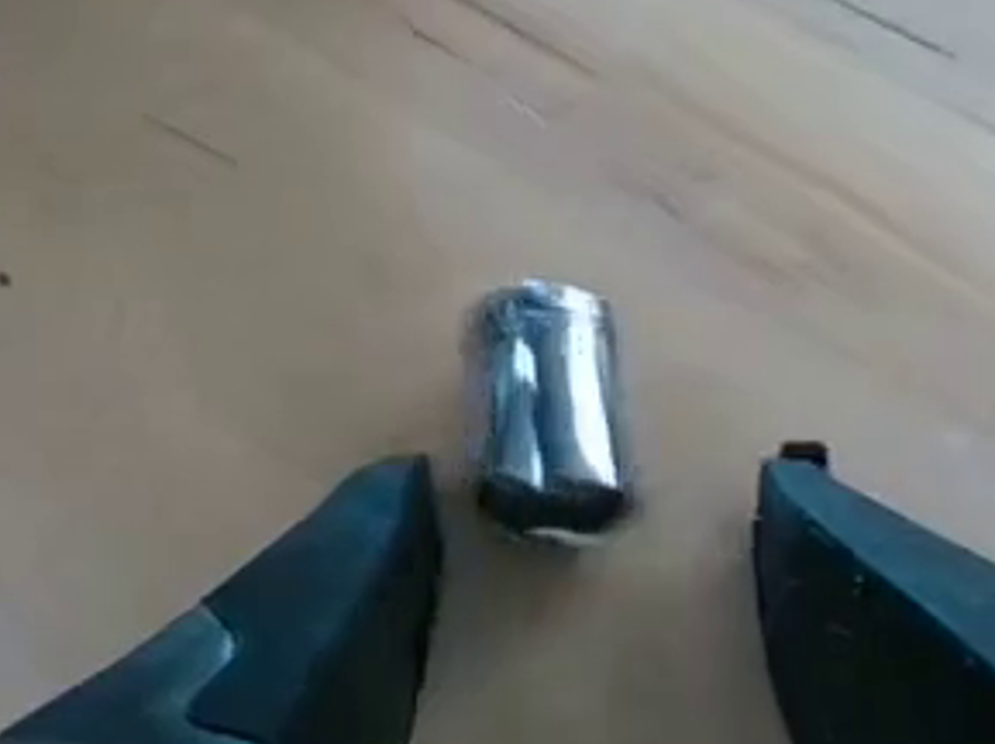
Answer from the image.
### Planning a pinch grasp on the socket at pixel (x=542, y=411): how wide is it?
The socket at pixel (x=542, y=411): about 1.5 cm.

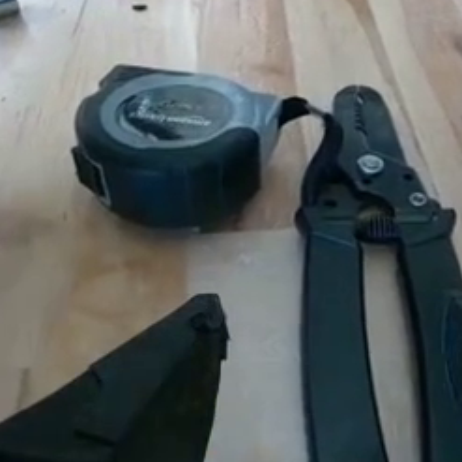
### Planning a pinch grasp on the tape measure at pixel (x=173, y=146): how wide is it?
The tape measure at pixel (x=173, y=146): about 6.3 cm.

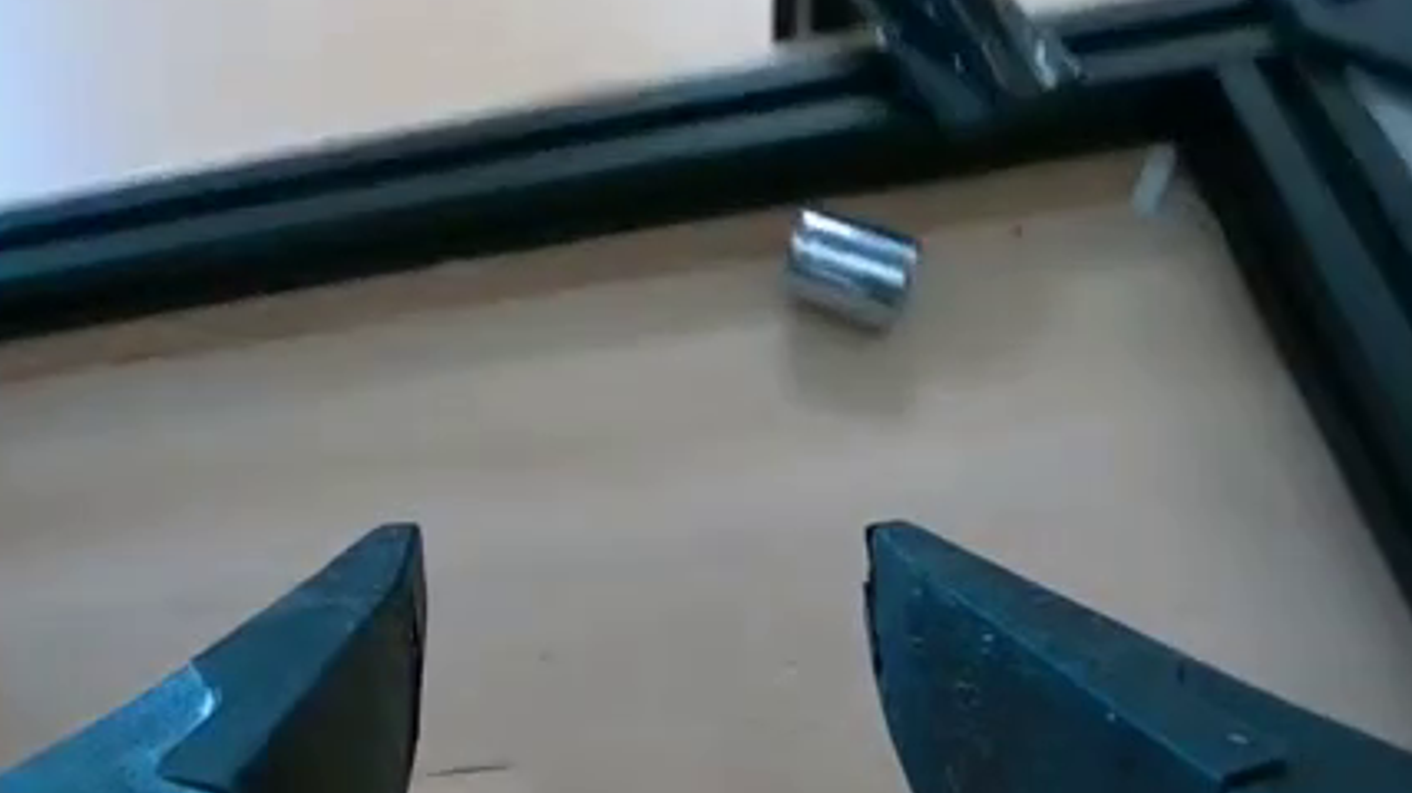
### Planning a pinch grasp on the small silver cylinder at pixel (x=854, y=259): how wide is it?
The small silver cylinder at pixel (x=854, y=259): about 2.2 cm.

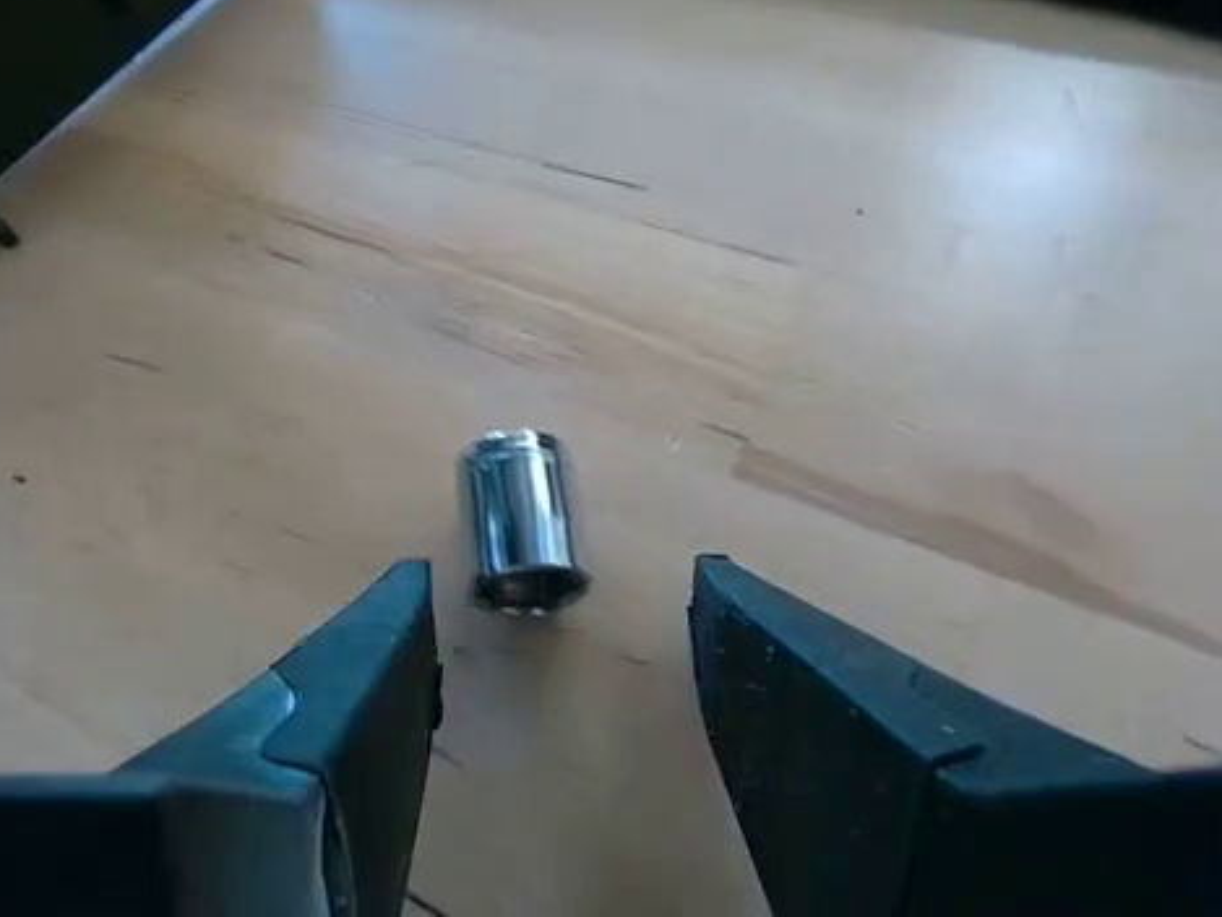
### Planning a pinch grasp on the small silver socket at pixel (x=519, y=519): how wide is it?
The small silver socket at pixel (x=519, y=519): about 1.3 cm.

